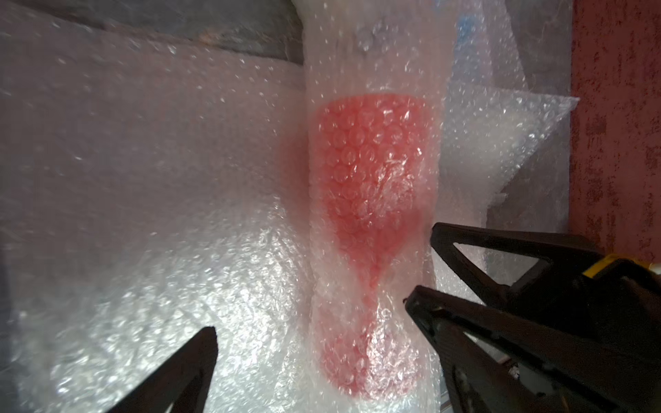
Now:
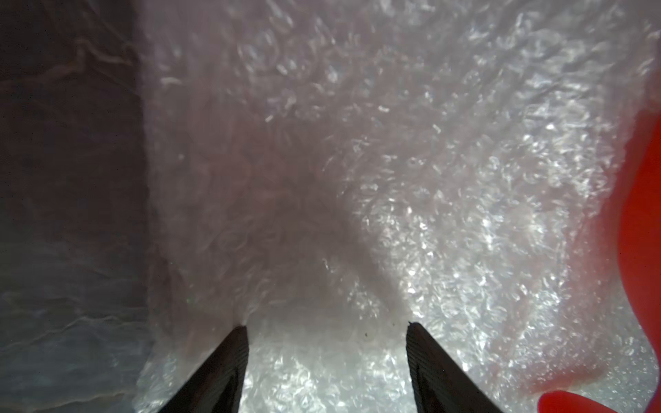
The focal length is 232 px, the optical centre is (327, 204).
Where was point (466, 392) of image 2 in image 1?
on the gripper
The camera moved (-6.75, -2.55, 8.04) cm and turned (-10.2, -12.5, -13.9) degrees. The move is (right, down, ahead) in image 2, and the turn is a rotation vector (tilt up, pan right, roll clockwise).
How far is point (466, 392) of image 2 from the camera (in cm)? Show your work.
Same point in image 1: it moves with the camera, so can't triangulate
Depth by eye: about 6.1 cm
